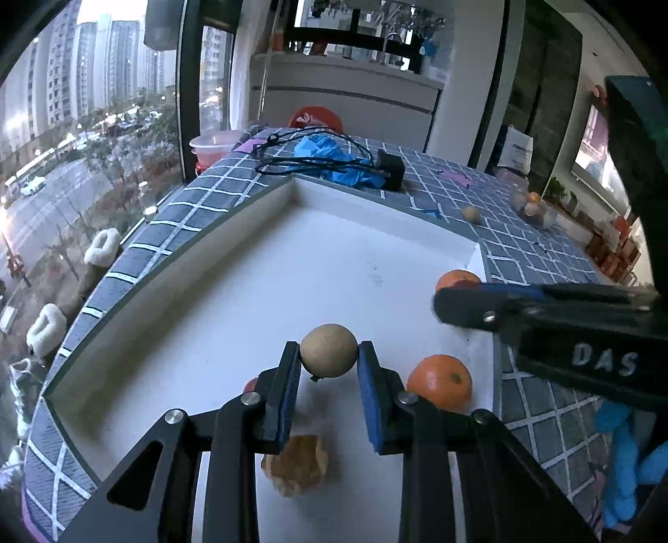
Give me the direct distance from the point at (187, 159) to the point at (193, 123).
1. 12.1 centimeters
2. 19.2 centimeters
2

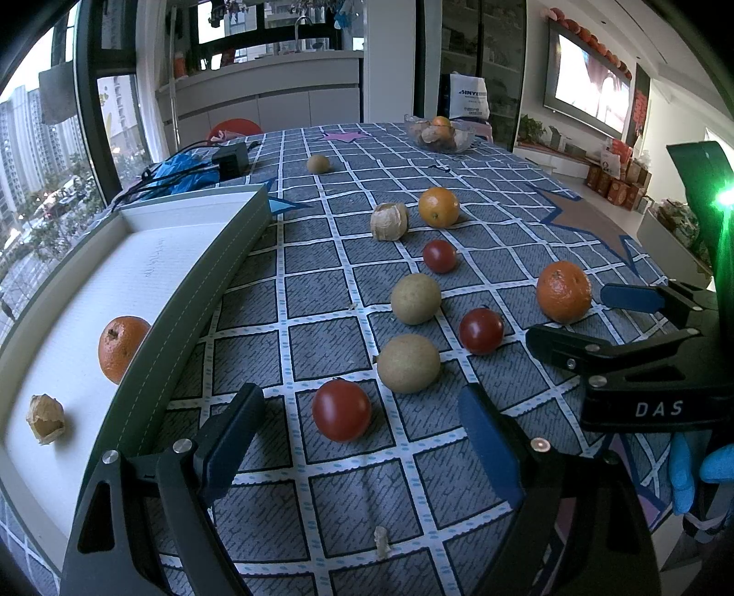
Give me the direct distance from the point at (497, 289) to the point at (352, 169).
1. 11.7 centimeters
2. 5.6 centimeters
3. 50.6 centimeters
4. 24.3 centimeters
4

